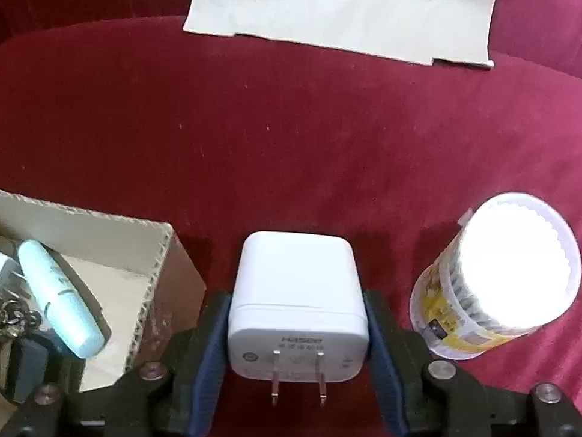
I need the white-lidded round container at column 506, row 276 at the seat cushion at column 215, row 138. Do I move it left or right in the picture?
left

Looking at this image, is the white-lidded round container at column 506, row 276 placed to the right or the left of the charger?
right

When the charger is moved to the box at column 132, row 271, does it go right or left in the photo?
left

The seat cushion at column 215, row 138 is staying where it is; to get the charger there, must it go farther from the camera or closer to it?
farther

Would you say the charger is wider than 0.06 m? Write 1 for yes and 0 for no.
0

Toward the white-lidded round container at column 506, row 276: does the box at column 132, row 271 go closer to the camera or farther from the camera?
closer

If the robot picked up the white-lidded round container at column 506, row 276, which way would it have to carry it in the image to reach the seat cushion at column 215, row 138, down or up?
up

